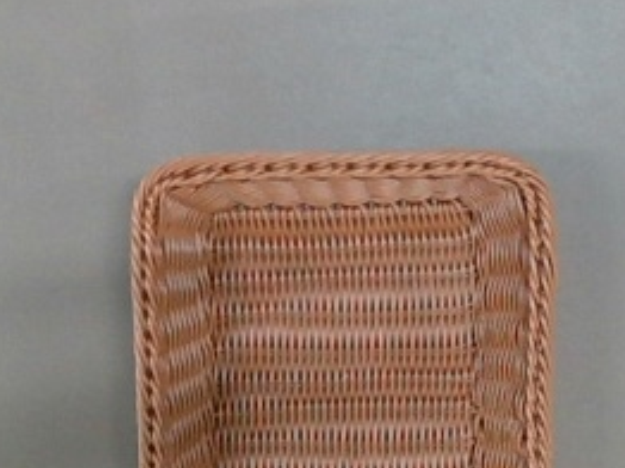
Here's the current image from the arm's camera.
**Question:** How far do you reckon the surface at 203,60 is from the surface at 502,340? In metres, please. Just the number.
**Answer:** 0.251

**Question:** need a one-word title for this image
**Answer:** Basket

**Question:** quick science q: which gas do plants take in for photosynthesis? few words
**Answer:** carbon dioxide

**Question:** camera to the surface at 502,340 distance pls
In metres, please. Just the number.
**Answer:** 0.557

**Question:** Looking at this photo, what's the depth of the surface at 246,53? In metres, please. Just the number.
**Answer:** 0.574

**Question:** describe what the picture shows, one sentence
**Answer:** An empty reddish-brown woven basket with a braided rim sits on a plain grey surface, with its lower end cut off by the bottom of the frame.

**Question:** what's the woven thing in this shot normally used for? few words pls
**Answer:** holding or carrying items

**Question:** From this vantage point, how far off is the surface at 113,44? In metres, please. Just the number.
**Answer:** 0.577

